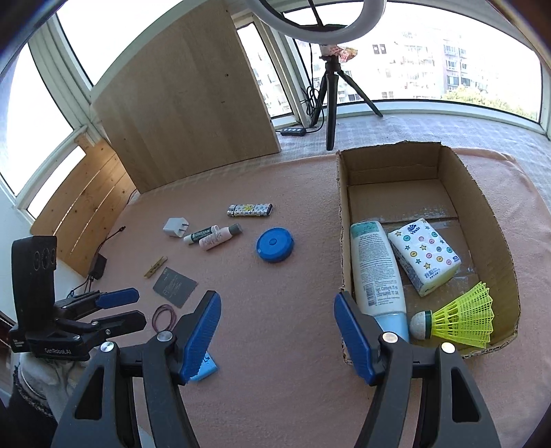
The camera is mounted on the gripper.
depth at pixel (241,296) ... 264mm
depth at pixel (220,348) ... 229mm
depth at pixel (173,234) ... 389mm
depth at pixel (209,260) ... 323mm
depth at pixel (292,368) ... 190mm
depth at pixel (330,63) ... 295mm
